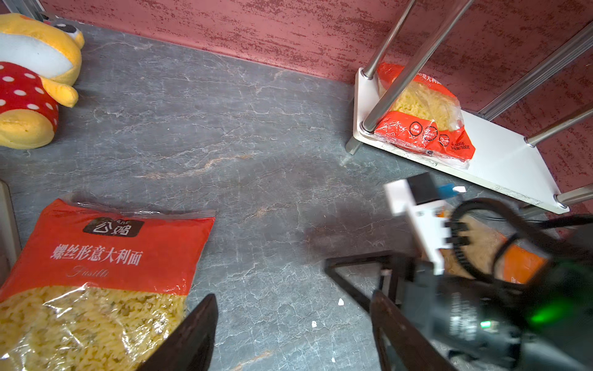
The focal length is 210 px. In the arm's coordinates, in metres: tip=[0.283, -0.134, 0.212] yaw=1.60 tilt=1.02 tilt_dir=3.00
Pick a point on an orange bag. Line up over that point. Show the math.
Orange bag: pixel (95, 289)
Going straight down, the gripper lands at: (250, 313)
Gap right in the picture ~ -0.149 m
Gap up in the picture ~ 0.018 m
Picture right, in the arm's axes = (cos(yaw), sin(yaw)) = (cos(1.60), sin(1.60)) = (-0.029, 1.000)
Picture up, in the arm's axes = (-sin(yaw), cos(yaw)) = (-1.000, -0.029)
Move = gap right * picture right + gap up * picture up = -0.149 * (-0.029, 1.000) + 0.018 * (-1.000, -0.029) = (-0.014, -0.150) m
Target = tip + move = (0.283, -0.134) + (-0.014, -0.150) = (0.269, -0.284) m
Length of the move = sqrt((-0.014)**2 + (-0.150)**2) = 0.151 m
Already lined up (within 0.02 m)? 0.151 >= 0.02, so no
